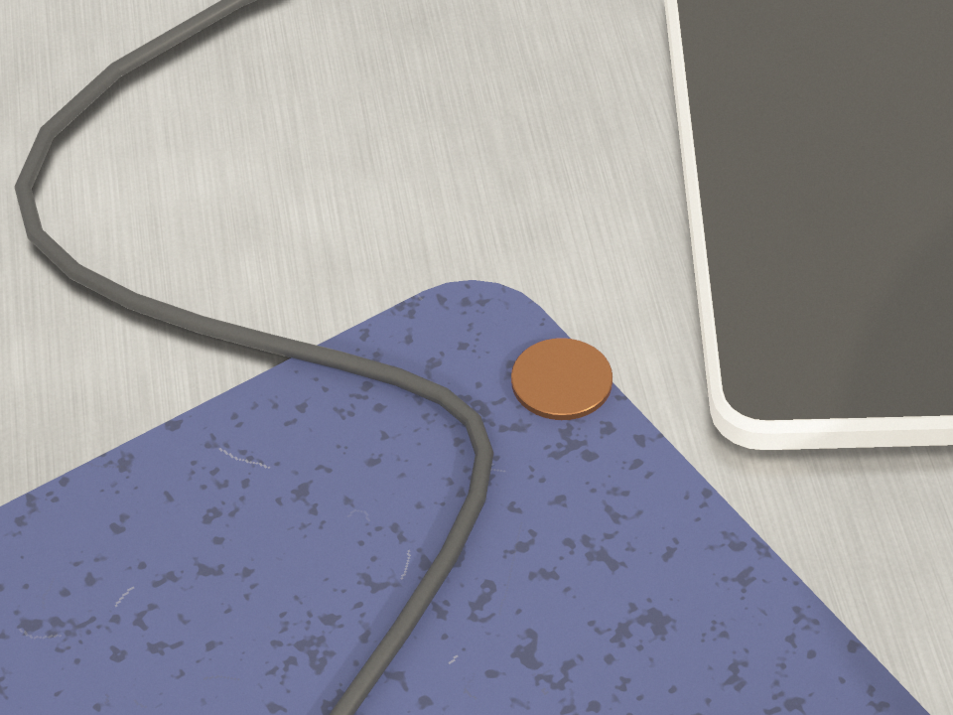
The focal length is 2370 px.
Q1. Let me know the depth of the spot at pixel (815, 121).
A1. roughly 50.5 cm

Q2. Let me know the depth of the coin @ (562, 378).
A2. roughly 46.6 cm

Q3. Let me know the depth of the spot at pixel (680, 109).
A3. roughly 51.0 cm

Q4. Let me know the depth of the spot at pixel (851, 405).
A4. roughly 45.3 cm

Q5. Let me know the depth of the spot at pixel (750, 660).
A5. roughly 42.5 cm

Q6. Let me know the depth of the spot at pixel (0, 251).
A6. roughly 49.5 cm

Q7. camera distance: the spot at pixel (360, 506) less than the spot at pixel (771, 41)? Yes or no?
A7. yes

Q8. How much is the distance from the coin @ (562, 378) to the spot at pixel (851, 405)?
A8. roughly 5.7 cm

